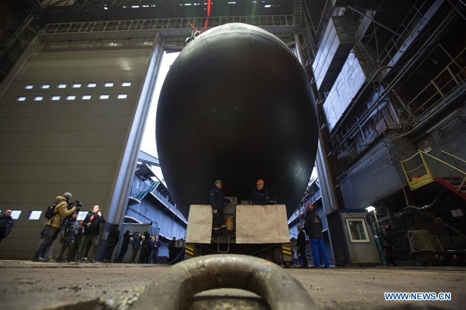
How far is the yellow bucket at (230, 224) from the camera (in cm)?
302.0
